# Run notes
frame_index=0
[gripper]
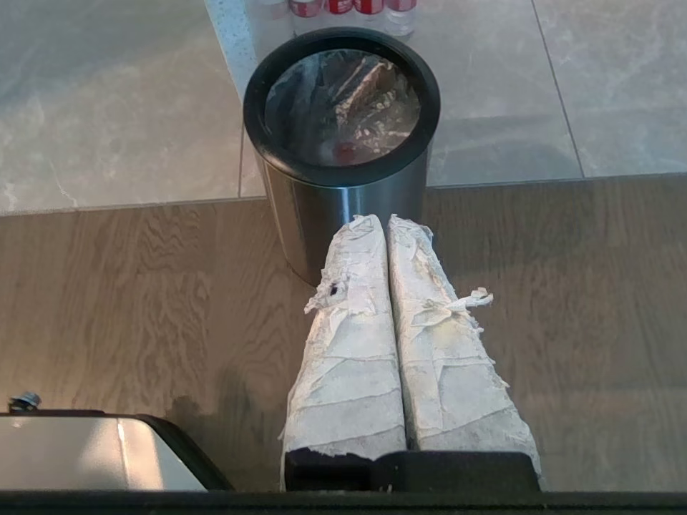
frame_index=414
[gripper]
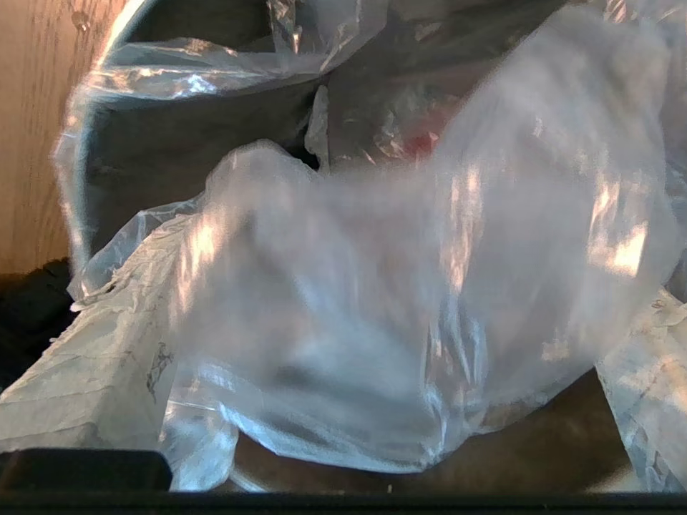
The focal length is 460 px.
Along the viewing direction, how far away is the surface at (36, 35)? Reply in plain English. The surface at (36, 35) lies at roughly 51.8 cm from the camera.
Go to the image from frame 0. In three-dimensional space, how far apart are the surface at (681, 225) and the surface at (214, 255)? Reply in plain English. The 3D distance between the surface at (681, 225) and the surface at (214, 255) comes to 81.1 cm.
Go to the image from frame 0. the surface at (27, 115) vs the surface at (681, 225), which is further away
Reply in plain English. Between the surface at (27, 115) and the surface at (681, 225), the object deeper in the scene is the surface at (27, 115).
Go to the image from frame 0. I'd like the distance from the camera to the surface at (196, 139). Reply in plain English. Looking through the camera, the surface at (196, 139) is about 89.2 cm away.
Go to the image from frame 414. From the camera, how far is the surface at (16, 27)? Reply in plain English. Measured from the camera, the surface at (16, 27) is 52.4 cm away.
